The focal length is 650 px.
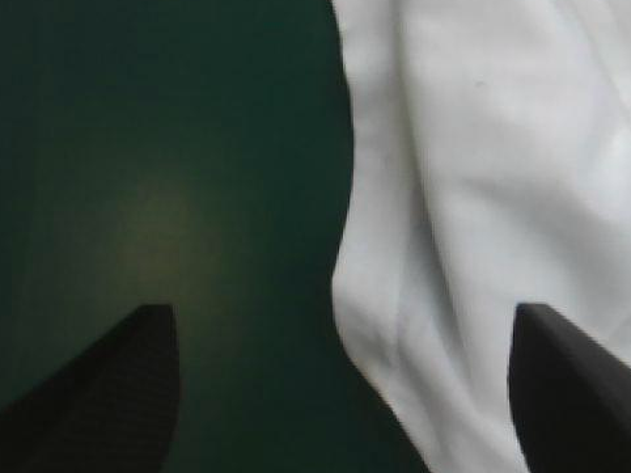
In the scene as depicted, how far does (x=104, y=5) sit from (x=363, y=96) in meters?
0.105

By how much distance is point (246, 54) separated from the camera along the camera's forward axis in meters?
0.235

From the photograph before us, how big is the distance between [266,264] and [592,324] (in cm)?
11.4

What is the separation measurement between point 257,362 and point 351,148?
0.283 feet

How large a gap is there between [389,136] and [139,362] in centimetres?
14.6

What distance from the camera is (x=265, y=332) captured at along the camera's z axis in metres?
0.244

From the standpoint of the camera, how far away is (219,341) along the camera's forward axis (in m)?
0.248

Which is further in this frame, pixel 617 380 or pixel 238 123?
pixel 238 123

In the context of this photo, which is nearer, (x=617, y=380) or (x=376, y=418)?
(x=617, y=380)

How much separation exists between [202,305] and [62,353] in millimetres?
58

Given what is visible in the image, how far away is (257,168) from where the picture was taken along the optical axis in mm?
238

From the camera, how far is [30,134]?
0.252 m

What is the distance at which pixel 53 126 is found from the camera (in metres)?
0.250

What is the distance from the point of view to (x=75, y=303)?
25.6 cm

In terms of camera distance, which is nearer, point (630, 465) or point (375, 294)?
point (630, 465)

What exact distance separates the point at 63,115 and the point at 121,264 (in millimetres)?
61

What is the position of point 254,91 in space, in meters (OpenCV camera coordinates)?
(-0.022, -0.054, 0.236)

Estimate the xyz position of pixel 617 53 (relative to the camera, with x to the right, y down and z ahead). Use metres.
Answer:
(0.103, -0.063, 0.214)

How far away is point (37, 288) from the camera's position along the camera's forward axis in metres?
0.257

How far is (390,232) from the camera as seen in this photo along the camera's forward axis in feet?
0.745

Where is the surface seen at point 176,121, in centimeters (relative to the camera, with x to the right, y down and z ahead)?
(-5.2, -4.3, 24.2)
